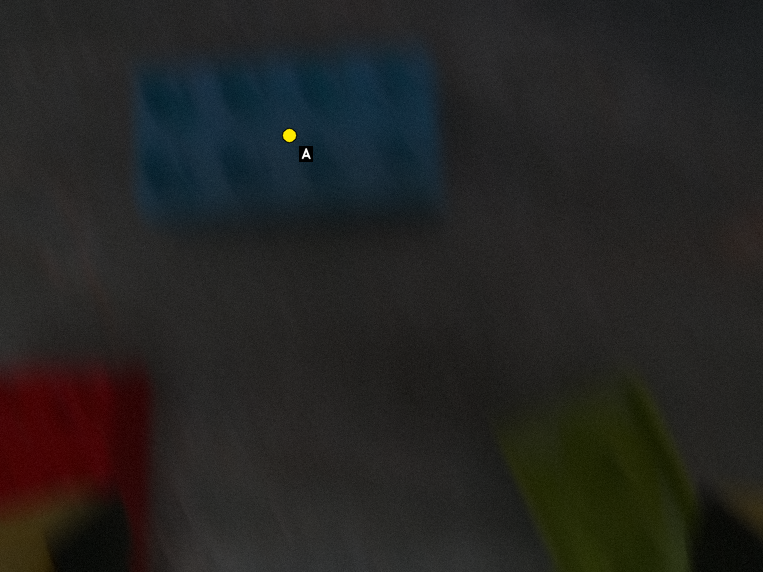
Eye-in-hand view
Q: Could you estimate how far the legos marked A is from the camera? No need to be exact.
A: 13 cm
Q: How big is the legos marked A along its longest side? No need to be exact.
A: 6 cm
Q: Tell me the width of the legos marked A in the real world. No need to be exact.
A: 3 cm
